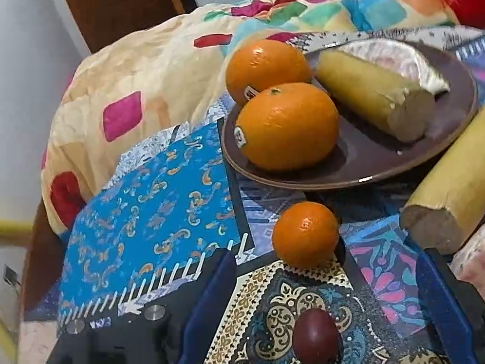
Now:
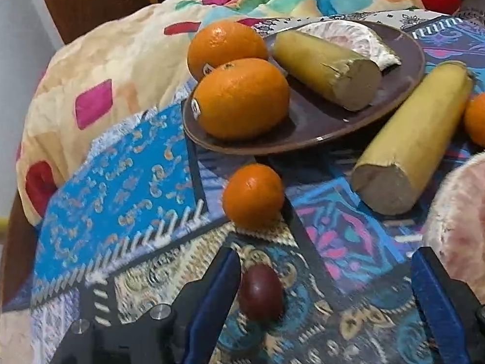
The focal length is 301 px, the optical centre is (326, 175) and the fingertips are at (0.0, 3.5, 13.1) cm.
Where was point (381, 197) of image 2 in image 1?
[427, 236]
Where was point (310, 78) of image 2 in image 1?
[360, 105]
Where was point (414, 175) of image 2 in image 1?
[464, 217]
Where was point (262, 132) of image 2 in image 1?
[309, 164]
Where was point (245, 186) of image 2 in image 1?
[300, 226]
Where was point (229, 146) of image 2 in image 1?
[275, 179]
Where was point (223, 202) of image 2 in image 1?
[272, 239]
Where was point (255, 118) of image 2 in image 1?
[303, 150]
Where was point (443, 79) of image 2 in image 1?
out of view
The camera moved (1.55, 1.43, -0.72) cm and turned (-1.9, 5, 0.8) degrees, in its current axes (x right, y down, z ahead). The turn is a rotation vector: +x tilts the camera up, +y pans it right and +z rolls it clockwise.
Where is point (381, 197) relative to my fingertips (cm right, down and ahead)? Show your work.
Same point in image 1: (427, 236)
Lens distortion: too large to triangulate
Estimated depth ≈ 13.9 cm
Right of the camera = (x - centre x) * depth / focal length = (381 - 326) * 13.9 / 301 = 2.5 cm
Down from the camera = (y - centre y) * depth / focal length = (197 - 175) * 13.9 / 301 = 1.0 cm
Offset = (right, down, depth) - fingertips = (2.5, 1.0, 13.9) - (0.0, 3.5, 13.1) = (2.5, -2.5, 0.8) cm
Between the fingers? no
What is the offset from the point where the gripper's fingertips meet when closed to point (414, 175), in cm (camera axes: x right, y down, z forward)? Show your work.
Same point in image 1: (464, 217)
Lens distortion: too large to triangulate
Estimated depth ≈ 13.1 cm
Right of the camera = (x - centre x) * depth / focal length = (414 - 326) * 13.1 / 301 = 3.8 cm
Down from the camera = (y - centre y) * depth / focal length = (175 - 175) * 13.1 / 301 = 0.0 cm
Offset = (right, down, depth) - fingertips = (3.8, 0.0, 13.1) - (0.0, 3.5, 13.1) = (3.8, -3.5, 0.0) cm
Between the fingers? no
